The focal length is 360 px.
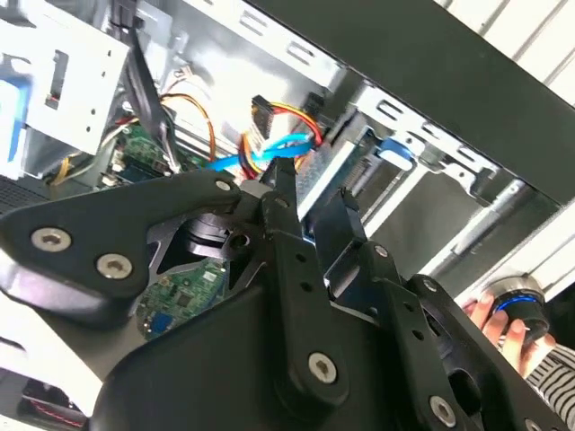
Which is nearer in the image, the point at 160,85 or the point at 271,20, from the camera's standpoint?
the point at 271,20

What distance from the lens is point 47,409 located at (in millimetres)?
319

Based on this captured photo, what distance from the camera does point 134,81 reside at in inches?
7.82

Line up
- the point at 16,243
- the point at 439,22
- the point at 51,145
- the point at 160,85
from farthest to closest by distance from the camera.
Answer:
the point at 160,85 > the point at 51,145 > the point at 439,22 > the point at 16,243

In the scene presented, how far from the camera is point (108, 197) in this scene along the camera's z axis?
0.265 ft

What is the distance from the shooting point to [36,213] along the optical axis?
0.222 feet

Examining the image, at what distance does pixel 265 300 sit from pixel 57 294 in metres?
0.040

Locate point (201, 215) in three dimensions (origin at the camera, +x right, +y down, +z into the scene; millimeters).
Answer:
(-23, 0, 100)

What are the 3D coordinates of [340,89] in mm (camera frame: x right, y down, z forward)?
(24, -55, 157)

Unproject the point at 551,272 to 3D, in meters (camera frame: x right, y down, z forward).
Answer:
(0.319, 0.071, 0.424)

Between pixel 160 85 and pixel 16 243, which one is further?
pixel 160 85

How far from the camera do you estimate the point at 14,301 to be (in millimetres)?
61

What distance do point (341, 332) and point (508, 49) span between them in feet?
1.086

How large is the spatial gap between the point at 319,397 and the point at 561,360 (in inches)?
33.50

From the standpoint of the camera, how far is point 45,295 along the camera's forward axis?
0.197 ft

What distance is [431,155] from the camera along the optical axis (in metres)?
0.192

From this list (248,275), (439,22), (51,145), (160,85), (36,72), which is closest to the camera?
(248,275)

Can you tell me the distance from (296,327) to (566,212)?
0.435m

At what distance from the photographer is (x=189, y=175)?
0.341 feet

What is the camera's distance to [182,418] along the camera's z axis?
5.2 cm

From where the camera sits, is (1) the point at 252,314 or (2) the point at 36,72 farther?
(2) the point at 36,72

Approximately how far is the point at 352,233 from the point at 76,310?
0.089 metres

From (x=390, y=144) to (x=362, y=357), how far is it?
127 mm
